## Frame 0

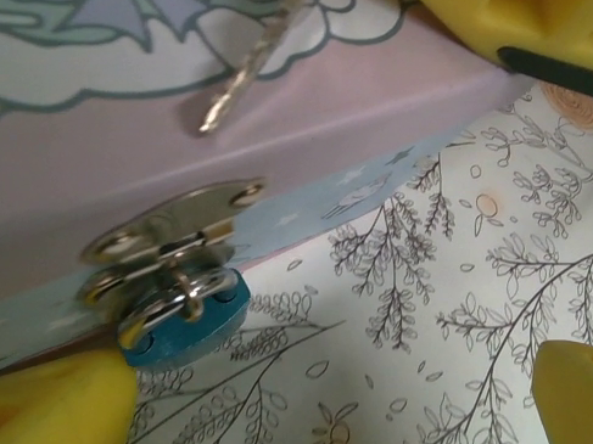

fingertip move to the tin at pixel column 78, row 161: 3 centimetres left, 5 centimetres up, 3 centimetres back.
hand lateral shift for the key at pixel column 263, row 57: 1 centimetre left.
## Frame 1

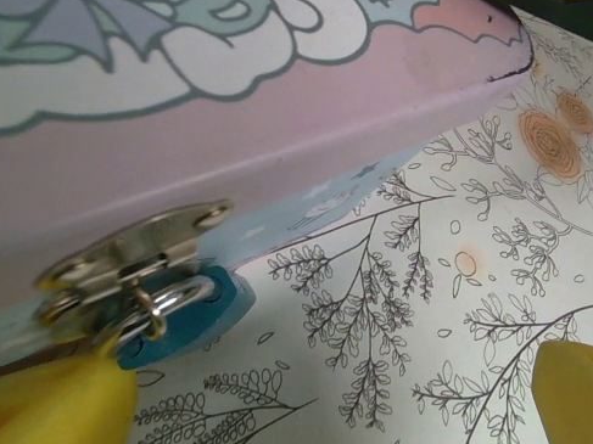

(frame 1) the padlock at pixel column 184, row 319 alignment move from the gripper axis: 3 centimetres left, 1 centimetre up.
